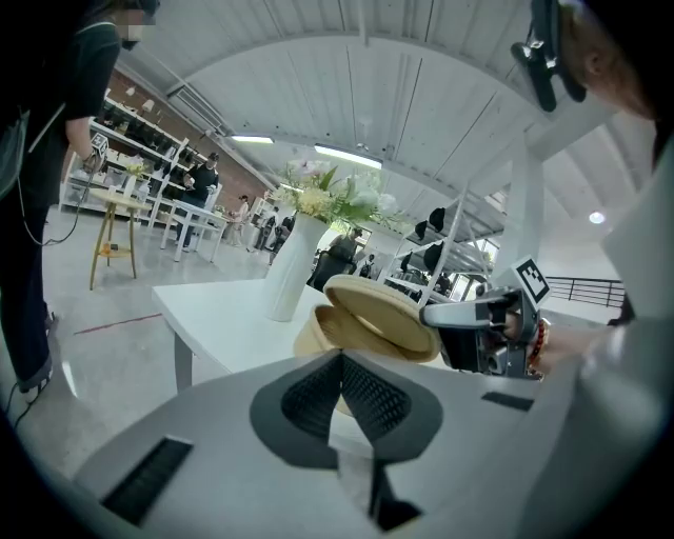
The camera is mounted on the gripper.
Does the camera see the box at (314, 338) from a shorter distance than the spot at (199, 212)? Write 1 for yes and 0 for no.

1

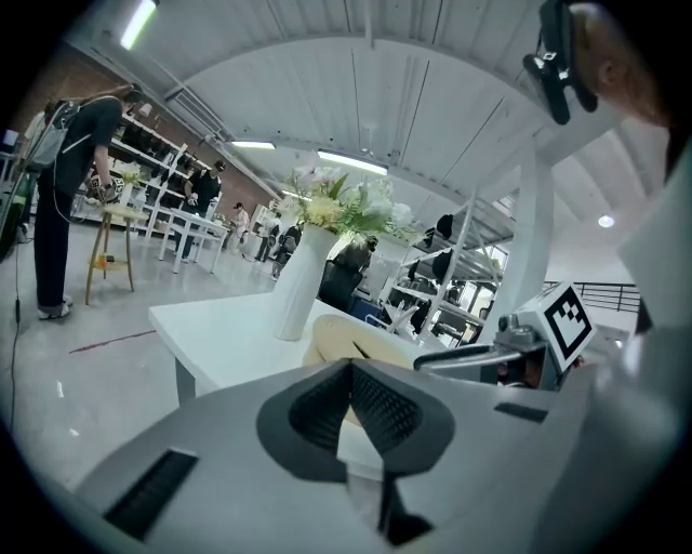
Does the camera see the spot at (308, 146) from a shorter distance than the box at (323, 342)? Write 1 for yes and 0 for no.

0

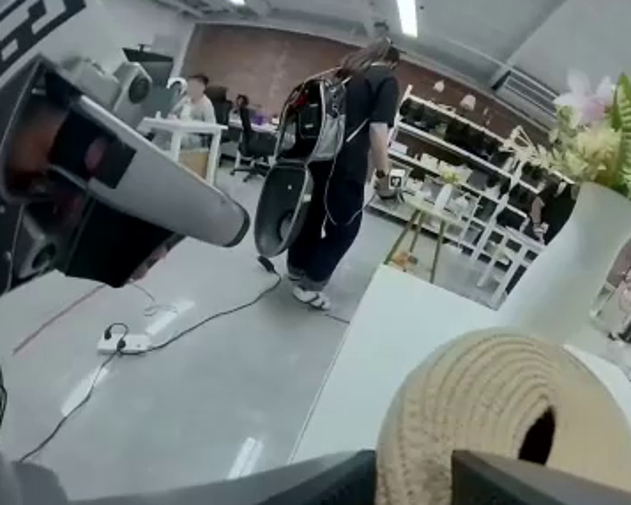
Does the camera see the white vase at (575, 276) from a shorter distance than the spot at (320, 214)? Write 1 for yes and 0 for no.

1

